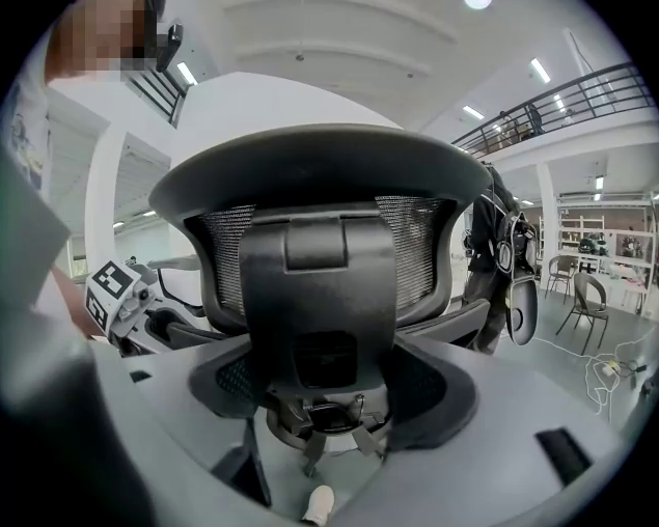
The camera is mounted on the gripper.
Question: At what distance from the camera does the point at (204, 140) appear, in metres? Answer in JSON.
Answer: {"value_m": 1.25}

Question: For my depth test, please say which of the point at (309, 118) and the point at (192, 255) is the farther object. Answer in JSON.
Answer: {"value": "point at (309, 118)"}

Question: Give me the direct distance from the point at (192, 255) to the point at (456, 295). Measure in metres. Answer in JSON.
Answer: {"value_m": 3.14}

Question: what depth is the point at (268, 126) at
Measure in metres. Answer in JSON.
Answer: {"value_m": 1.32}

